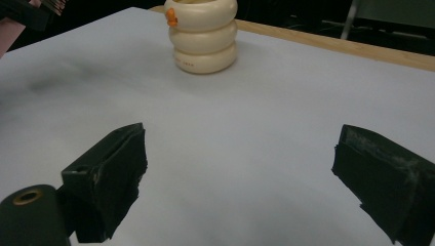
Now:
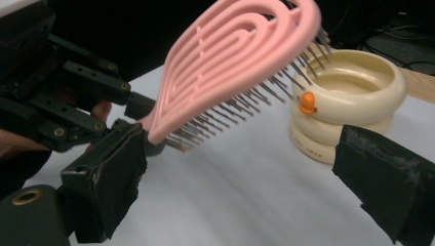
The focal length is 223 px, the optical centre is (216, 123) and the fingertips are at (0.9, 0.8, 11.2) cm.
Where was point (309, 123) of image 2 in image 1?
[179, 38]
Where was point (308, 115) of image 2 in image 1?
[175, 29]
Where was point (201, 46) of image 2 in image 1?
out of view
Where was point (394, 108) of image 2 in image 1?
[232, 16]
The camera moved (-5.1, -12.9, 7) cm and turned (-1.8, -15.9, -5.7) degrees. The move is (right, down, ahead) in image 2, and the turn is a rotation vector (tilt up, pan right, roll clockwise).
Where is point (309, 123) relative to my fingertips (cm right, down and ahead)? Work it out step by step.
In image 1: (179, 38)
Lens distortion: small
Corrected for the turn = (179, 38) rotated by (1.8, 15.9, 5.7) degrees = (250, 30)
Parallax in y = 30 - 123 = -93 px
Pixels from centre = 30 - 123 = -93 px
Depth = (focal length × move down - pixels from centre × move ahead) / parallax = (223 × (-12.9) - (-93) × 7) / (-93) = (-2876.7 - (-651)) / (-93) = -2225.7 / (-93) = 23.9 cm
Right of the camera = (x - centre x) × depth / focal length = (309 - 216) × 23.9 / 223 = 10.0 cm
Down from the camera = (y - centre y) × depth / focal length = (123 - 123) × 23.9 / 223 = 0.0 cm
Offset = (right, down, depth) - fingertips = (10.0, 0.0, 23.9) - (0.9, 0.8, 11.2) = (9.1, -0.8, 12.7) cm
Between the fingers? no
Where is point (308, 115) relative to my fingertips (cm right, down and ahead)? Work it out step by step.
In image 1: (175, 29)
Lens distortion: small
Corrected for the turn = (175, 29) rotated by (1.8, 15.9, 5.7) degrees = (247, 21)
Parallax in y = 21 - 115 = -94 px
Pixels from centre = 21 - 123 = -102 px
Depth = (focal length × move down - pixels from centre × move ahead) / parallax = (223 × (-12.9) - (-102) × 7) / (-94) = (-2876.7 - (-714)) / (-94) = -2162.7 / (-94) = 23.0 cm
Right of the camera = (x - centre x) × depth / focal length = (308 - 216) × 23.0 / 223 = 9.5 cm
Down from the camera = (y - centre y) × depth / focal length = (115 - 123) × 23.0 / 223 = -0.8 cm
Offset = (right, down, depth) - fingertips = (9.5, -0.8, 23.0) - (0.9, 0.8, 11.2) = (8.6, -1.6, 11.8) cm
Between the fingers? no
